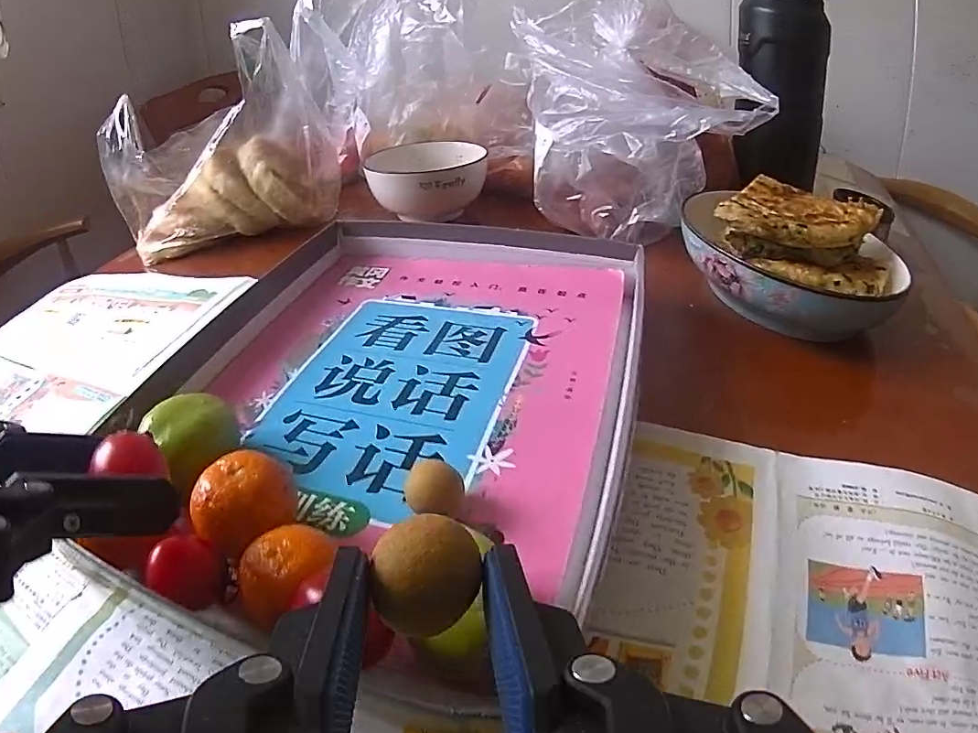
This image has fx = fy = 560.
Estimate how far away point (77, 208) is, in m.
0.984
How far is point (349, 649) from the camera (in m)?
0.089
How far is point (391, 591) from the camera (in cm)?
11.3
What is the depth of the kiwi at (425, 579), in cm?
12.3
